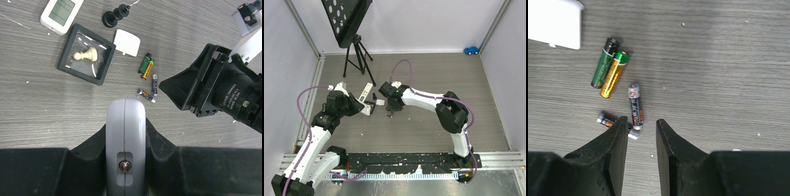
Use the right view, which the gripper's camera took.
Can you tell how far the white cover at (549, 19) is from the camera?
(1) 5.5in (2) 2.2in (3) 8.6in (4) 3.5in
-> 1
How far away from the viewer does the grey wood-grain table at (743, 60) sit?
(1) 3.6in (2) 6.0in
-> 2
Estimate the camera's range to the surface at (545, 72).
(1) 10.6in (2) 3.9in (3) 6.4in
-> 3
